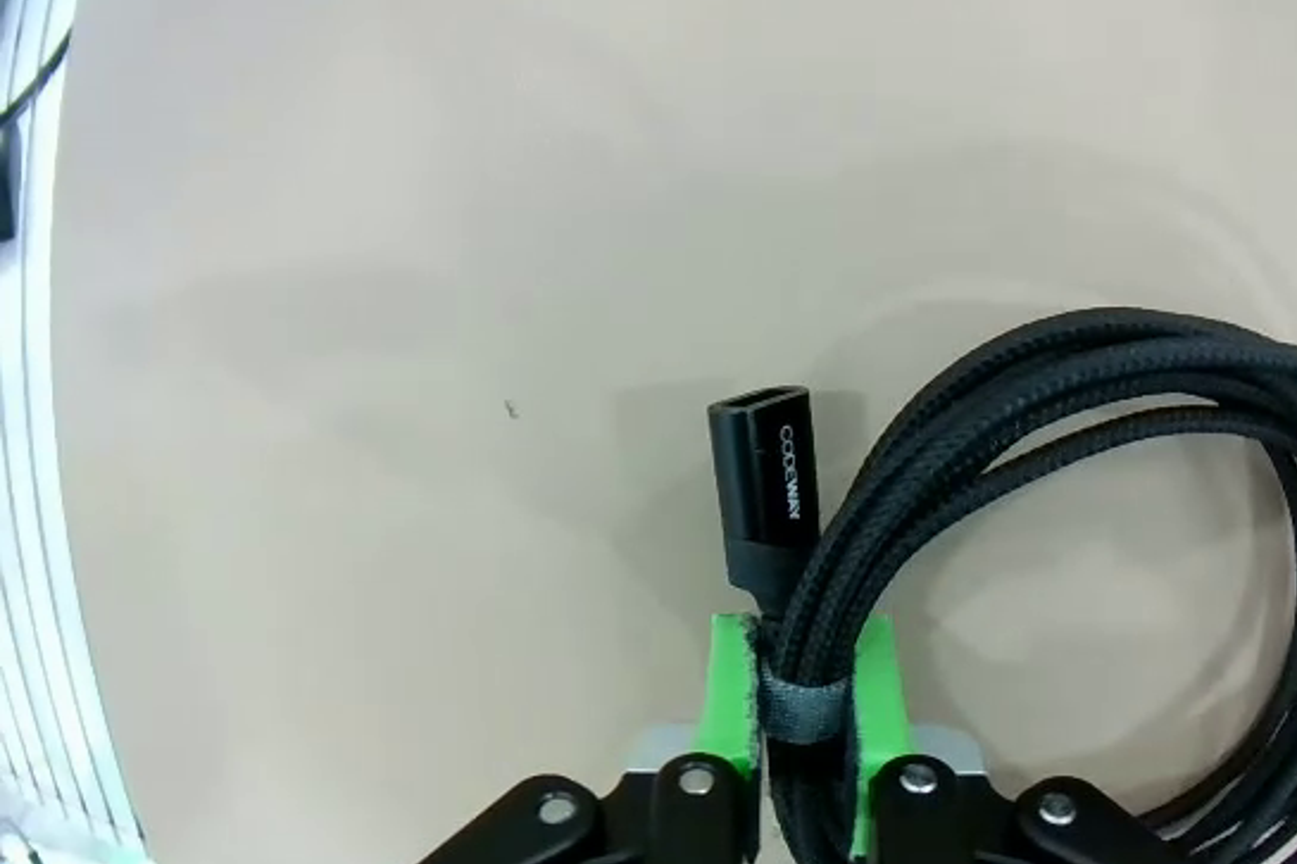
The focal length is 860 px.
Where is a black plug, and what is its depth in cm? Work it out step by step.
Location: (765, 429)
Endpoints: (720, 508), (817, 497)
Span in the image = sqrt((817 - 720)**2 + (508 - 497)**2) = 98 px
True span ~ 1.6 cm
Distance = focal length * true span / span in the image = 860 * 1.6 / 98 = 14.0 cm
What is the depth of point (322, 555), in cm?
17.4
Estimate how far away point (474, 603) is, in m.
0.173
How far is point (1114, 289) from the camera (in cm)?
14.1
